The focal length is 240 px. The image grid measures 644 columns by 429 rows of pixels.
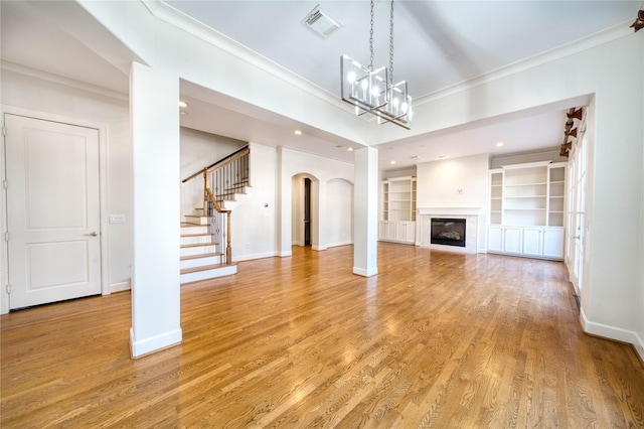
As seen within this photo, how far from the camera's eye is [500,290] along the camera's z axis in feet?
12.8

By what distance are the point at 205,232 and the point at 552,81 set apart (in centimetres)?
608

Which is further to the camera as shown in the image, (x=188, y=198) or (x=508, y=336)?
(x=188, y=198)

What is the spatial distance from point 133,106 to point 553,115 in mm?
6172

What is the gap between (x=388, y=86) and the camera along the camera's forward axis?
8.06ft

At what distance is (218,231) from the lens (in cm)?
504

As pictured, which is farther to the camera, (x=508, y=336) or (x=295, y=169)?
(x=295, y=169)

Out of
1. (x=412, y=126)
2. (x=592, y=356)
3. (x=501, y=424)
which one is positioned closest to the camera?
(x=501, y=424)

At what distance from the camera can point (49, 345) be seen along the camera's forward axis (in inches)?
89.1

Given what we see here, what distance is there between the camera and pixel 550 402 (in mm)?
1624

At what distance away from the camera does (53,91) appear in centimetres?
317

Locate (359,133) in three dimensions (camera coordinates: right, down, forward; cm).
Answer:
(68, -146, 434)

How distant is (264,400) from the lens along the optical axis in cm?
162

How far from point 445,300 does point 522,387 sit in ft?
5.62

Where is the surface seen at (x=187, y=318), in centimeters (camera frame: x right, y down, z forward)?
(-157, 122, 282)

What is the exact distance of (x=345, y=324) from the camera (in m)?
2.72

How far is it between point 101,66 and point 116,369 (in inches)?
131

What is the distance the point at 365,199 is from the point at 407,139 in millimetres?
1270

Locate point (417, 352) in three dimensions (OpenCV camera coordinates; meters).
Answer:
(0.87, 1.26, 2.19)

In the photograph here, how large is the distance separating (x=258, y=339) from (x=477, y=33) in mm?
3766

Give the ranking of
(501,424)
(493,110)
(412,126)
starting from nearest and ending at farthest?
(501,424)
(493,110)
(412,126)

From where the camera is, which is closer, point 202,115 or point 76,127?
point 76,127

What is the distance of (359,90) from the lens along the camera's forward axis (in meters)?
2.49
